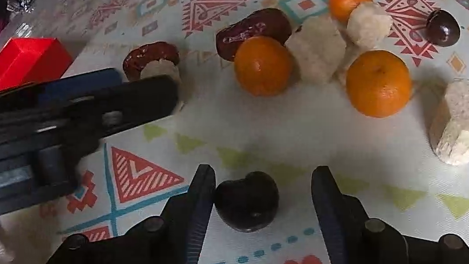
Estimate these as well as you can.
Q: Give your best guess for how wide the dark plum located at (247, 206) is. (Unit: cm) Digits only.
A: 2.7
